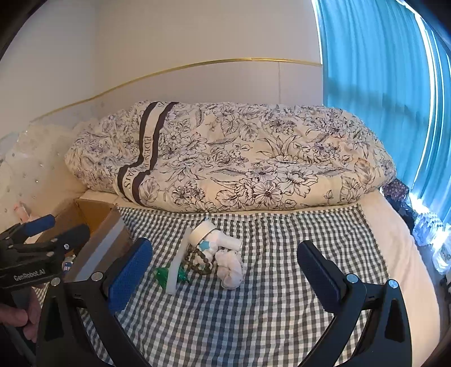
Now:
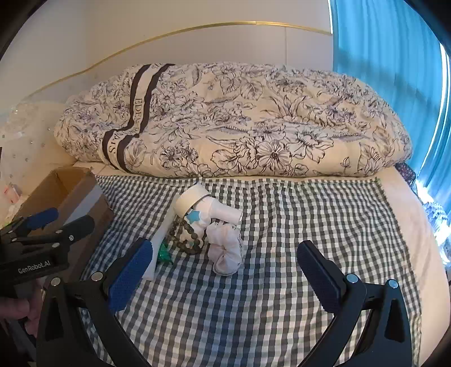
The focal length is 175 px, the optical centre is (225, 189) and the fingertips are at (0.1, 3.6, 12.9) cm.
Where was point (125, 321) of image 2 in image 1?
[150, 327]
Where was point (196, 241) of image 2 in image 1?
[207, 264]
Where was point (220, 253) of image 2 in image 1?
[226, 272]
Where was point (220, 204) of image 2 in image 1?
[224, 235]
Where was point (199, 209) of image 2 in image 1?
[209, 239]
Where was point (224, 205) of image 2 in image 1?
[228, 236]
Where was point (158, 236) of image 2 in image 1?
[175, 261]
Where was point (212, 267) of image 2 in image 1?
[220, 283]
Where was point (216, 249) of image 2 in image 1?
[223, 269]
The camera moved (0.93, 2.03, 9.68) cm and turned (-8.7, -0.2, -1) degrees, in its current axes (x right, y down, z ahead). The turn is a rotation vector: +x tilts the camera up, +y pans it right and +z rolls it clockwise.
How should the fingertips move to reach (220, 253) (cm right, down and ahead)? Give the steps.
Match in image 1: (226, 272)
Lens distortion: too large to triangulate
Estimated depth ≈ 27.1 cm
Right of the camera ≈ -0.8 cm
Down from the camera ≈ 10.4 cm
Offset = (right, down, depth) − fingertips = (-0.8, 10.4, 27.1) − (0.1, 3.6, 12.9) = (-0.9, 6.8, 14.2) cm
Is that point where the fingertips would close? no
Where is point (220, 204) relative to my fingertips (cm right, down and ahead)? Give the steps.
Match in image 1: (224, 235)
Lens distortion: small
Corrected for the turn = (224, 235) rotated by (8.7, 0.2, 1) degrees = (224, 207)
Parallax in x = 224 − 220 = 4 px, too small to triangulate
Estimated depth ≈ 34.1 cm
Right of the camera = (x − centre x) × depth / focal length = (220 − 225) × 34.1 / 175 = -1.0 cm
Down from the camera = (y − centre y) × depth / focal length = (204 − 189) × 34.1 / 175 = 2.9 cm
Offset = (right, down, depth) − fingertips = (-1.0, 2.9, 34.1) − (0.1, 3.6, 12.9) = (-1.1, -0.7, 21.2) cm
Is that point where the fingertips would close? no
